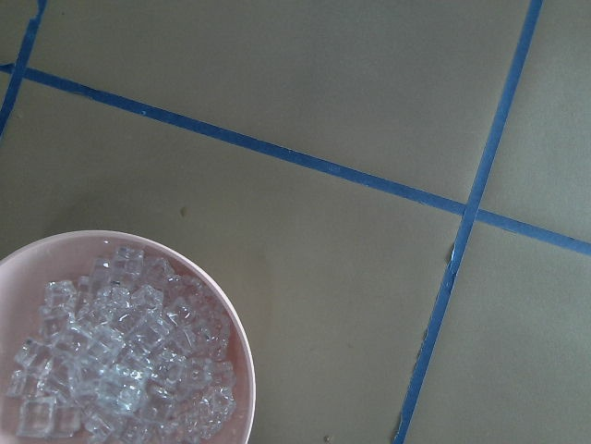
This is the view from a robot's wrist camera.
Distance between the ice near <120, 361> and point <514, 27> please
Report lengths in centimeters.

around 41.9 cm

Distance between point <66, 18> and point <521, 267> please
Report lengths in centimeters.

around 44.3 cm

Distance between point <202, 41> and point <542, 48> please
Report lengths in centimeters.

around 29.1 cm

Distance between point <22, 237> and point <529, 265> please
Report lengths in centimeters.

around 43.4 cm

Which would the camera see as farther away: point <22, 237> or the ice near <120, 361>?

point <22, 237>

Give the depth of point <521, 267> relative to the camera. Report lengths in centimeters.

around 36.4 cm

